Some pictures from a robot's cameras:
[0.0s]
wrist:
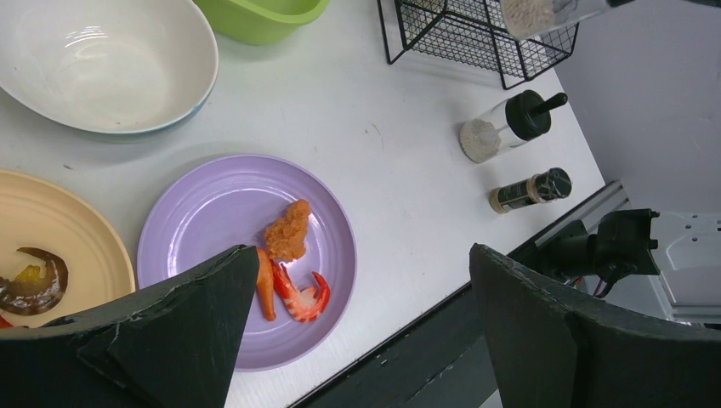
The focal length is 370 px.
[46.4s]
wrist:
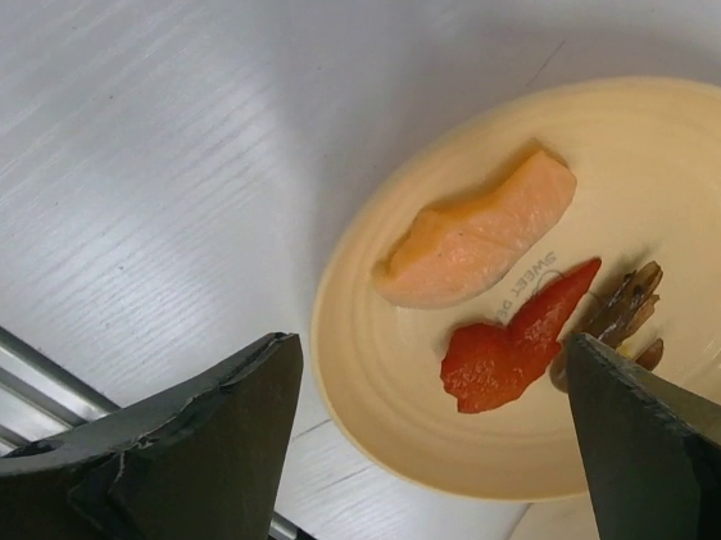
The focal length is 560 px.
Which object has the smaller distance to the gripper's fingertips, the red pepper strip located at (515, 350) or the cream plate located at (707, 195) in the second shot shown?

the red pepper strip

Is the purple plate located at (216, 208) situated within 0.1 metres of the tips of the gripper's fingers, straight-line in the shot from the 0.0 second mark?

no

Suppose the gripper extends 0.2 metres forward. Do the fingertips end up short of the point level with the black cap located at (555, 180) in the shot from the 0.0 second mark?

yes

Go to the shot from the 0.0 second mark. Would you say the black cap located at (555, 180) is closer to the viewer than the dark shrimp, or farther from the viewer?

farther

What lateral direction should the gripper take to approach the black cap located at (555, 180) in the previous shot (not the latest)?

right

